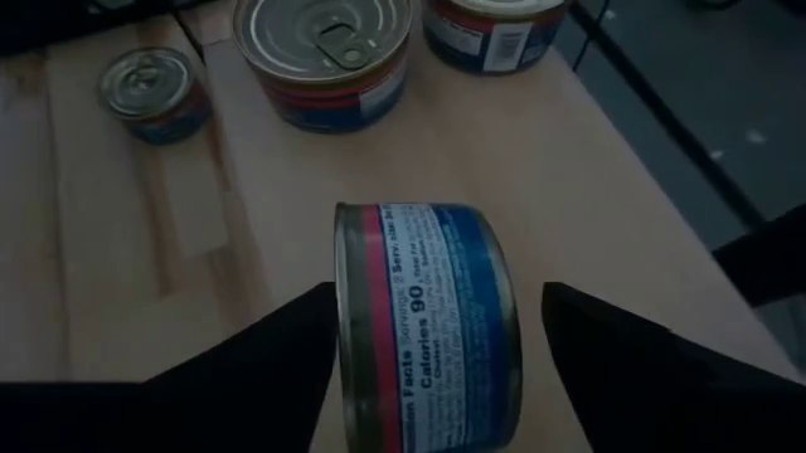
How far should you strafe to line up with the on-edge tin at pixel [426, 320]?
Left by 6 mm
